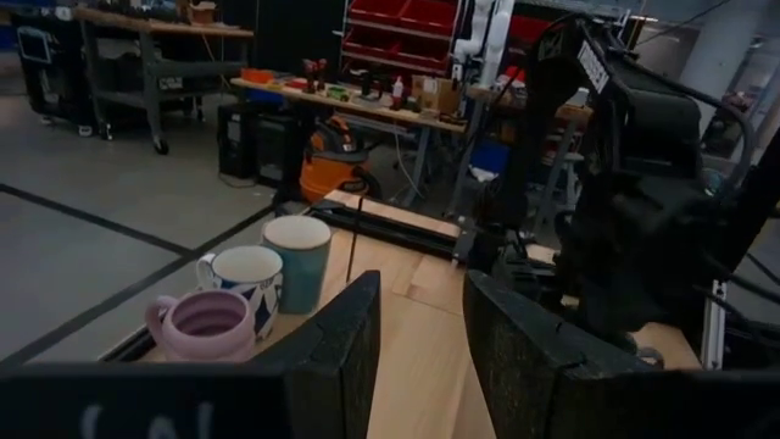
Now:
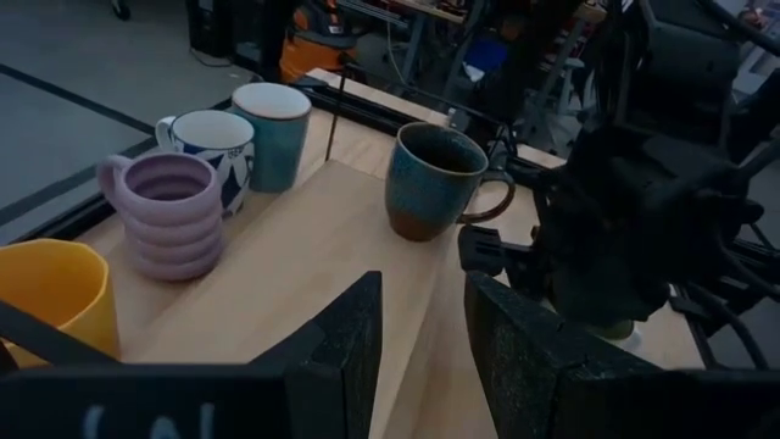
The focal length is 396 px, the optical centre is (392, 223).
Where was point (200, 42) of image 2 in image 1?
[228, 167]
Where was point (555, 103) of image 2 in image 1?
[562, 194]
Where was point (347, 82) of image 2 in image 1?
[364, 202]
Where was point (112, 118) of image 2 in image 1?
[147, 242]
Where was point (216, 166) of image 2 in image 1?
[249, 297]
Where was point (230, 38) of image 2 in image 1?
[255, 162]
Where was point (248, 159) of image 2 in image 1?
[277, 287]
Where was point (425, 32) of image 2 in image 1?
[431, 142]
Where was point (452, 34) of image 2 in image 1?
[456, 141]
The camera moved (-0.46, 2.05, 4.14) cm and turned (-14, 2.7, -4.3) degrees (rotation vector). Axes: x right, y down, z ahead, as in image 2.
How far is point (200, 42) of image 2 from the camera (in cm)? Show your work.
Match in image 1: (228, 167)
Lens distortion: small
With the camera's turn undone = (228, 167) rotated by (14, -2.7, 4.3) degrees = (202, 46)
Disparity in y = 46 − 42 = 4 px, too small to triangulate
Estimated depth ≈ 267.0 cm
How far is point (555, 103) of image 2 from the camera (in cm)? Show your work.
Match in image 1: (562, 194)
Lens distortion: small
With the camera's turn undone = (562, 194) rotated by (14, -2.7, 4.3) degrees = (553, 107)
Disparity in y = 107 − 103 = 4 px, too small to triangulate
Estimated depth ≈ 274.5 cm
